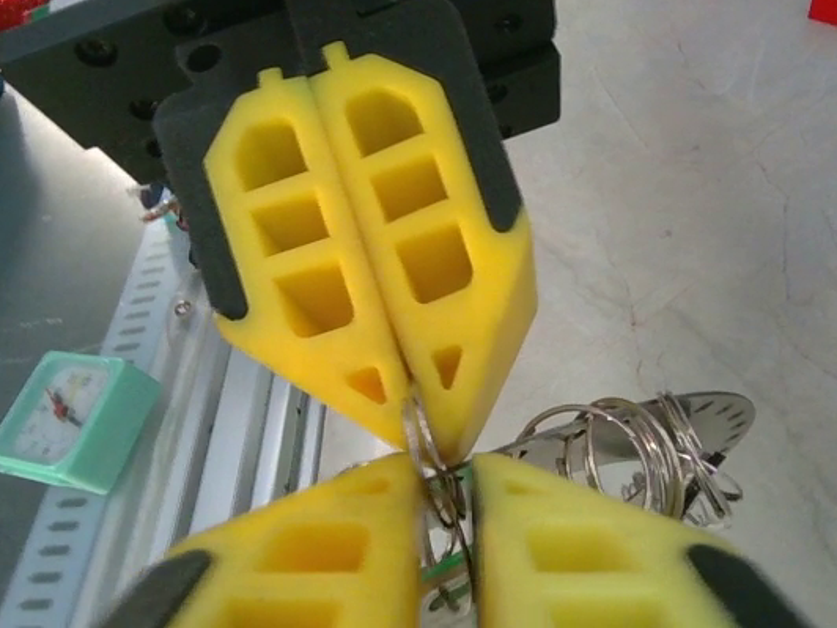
> Could you tell me how far to the left or right the teal clock @ (71,417) is from the fingers?
left 183 millimeters
> What's the forward offset of the teal clock @ (71,417) from the fingertips along the tool axis?
approximately 166 millimeters
